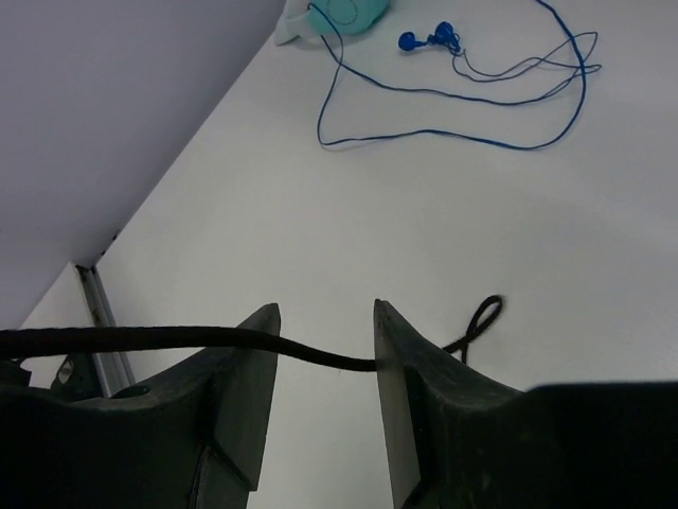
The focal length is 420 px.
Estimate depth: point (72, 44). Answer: The depth is 0.519m.
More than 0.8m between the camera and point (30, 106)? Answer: no
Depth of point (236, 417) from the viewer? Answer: About 0.085m from the camera.
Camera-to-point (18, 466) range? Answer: It's about 0.034m away.
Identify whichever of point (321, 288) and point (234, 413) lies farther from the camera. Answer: It's point (321, 288).
